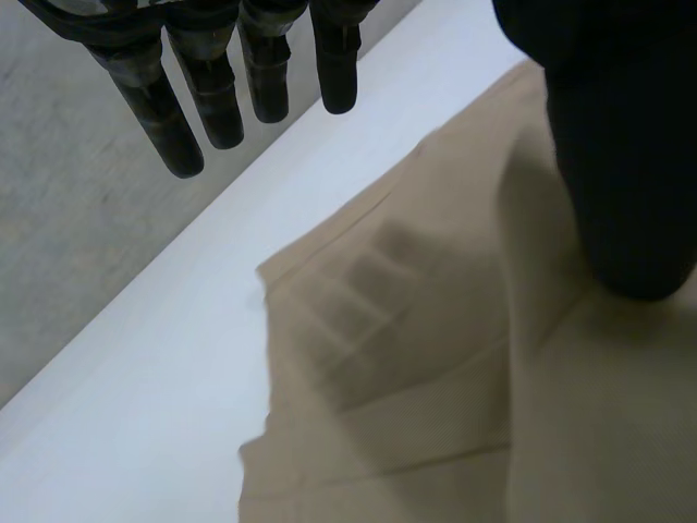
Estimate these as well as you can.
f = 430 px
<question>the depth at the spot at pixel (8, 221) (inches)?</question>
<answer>20.3 inches.</answer>
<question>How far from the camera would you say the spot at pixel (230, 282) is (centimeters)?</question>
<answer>40.9 centimeters.</answer>
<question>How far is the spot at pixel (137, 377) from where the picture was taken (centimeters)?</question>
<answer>38.6 centimeters.</answer>
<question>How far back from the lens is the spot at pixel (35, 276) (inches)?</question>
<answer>21.4 inches.</answer>
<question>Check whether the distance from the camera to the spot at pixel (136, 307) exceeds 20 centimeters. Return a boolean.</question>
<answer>True</answer>
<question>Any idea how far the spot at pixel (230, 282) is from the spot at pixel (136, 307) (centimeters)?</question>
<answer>17.1 centimeters.</answer>
